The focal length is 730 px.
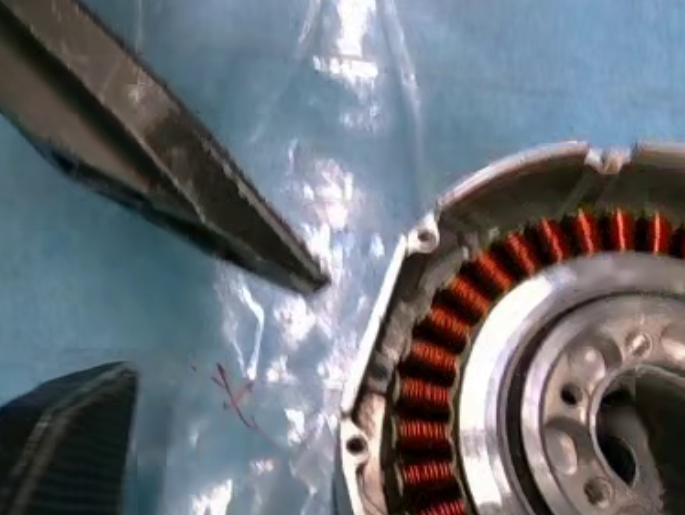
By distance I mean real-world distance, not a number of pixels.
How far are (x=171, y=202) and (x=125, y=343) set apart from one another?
49mm

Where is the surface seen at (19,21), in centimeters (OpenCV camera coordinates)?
(-4.2, -3.1, 9.5)

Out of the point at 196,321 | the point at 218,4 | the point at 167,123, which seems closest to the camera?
the point at 167,123

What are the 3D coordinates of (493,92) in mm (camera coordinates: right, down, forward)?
(36, -39, 180)

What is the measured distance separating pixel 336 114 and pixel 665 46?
88mm

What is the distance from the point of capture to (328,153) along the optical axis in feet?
0.541

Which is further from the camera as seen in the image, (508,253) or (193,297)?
(193,297)

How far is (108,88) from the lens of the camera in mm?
96

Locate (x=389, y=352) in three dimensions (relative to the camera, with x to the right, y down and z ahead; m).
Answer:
(0.007, 0.015, 0.112)

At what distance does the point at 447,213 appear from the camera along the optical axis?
0.392ft

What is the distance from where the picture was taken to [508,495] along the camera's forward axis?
99 millimetres

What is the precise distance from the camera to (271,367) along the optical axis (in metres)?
0.137

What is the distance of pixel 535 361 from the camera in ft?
0.351

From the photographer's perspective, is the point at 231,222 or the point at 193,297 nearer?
the point at 231,222

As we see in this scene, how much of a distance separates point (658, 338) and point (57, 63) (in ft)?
0.309

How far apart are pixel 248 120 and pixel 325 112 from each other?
0.018 m

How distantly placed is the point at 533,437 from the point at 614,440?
0.045 feet

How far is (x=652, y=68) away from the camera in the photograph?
0.188m

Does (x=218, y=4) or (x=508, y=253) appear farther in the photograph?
(x=218, y=4)

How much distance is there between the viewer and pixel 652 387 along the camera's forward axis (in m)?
0.096

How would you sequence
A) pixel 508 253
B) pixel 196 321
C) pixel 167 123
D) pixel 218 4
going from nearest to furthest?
pixel 167 123, pixel 508 253, pixel 196 321, pixel 218 4

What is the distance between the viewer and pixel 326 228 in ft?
0.501

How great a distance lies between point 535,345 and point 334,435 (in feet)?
0.138
